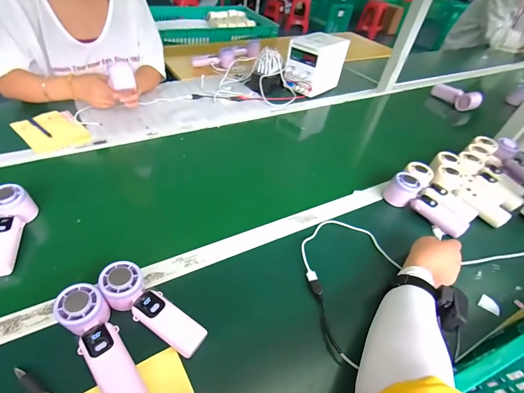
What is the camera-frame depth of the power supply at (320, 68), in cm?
95.1
